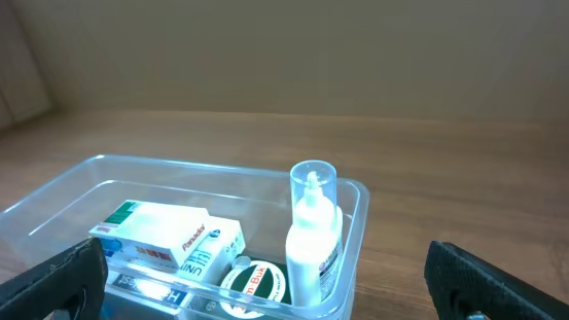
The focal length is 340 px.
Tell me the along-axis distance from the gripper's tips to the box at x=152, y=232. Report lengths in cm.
~16.8 centimeters
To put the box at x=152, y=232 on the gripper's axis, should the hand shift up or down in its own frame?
down
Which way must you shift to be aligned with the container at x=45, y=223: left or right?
left
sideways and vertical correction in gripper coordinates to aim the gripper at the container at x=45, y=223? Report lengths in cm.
23.3 centimeters to the left, then 15.1 centimeters down
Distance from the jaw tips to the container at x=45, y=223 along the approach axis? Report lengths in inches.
~7.6 inches
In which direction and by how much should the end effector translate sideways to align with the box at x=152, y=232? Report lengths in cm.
11.3 centimeters to the left
